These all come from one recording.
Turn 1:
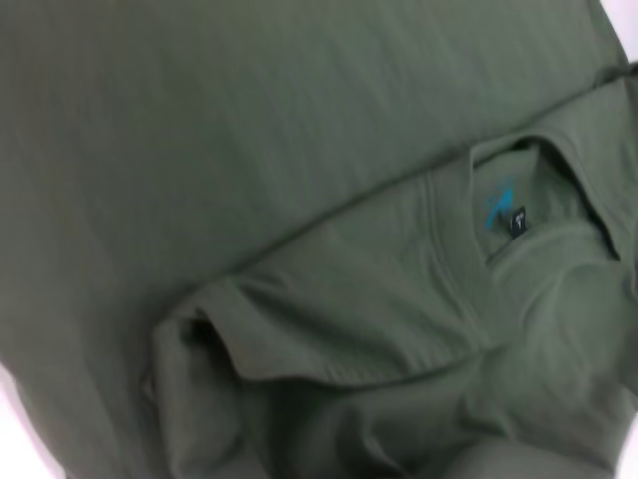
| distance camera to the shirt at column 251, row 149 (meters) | 0.250 |
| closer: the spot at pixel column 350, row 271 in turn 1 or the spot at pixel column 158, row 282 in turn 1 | spot at pixel column 158, row 282 in turn 1 |
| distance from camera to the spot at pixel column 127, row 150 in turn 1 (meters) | 0.216 |
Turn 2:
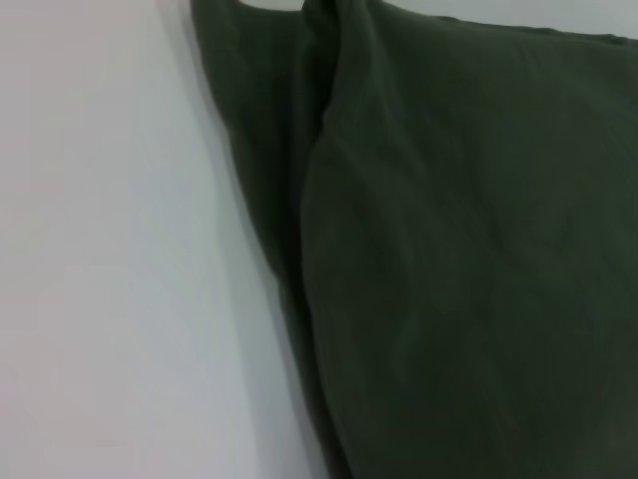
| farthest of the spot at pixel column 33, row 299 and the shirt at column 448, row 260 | shirt at column 448, row 260 |
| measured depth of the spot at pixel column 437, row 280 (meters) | 0.236 |
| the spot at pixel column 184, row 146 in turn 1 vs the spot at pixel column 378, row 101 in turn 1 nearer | spot at pixel column 184, row 146 in turn 1 |
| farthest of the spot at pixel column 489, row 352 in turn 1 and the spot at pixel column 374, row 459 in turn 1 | spot at pixel column 489, row 352 in turn 1 |
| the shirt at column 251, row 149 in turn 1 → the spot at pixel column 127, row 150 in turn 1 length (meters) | 0.053 |
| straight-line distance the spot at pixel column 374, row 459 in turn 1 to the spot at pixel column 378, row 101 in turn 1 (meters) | 0.171 |
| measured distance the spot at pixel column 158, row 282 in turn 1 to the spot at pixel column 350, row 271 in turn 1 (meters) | 0.088 |
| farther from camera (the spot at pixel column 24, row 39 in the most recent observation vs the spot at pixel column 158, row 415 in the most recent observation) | spot at pixel column 24, row 39 in the most recent observation |
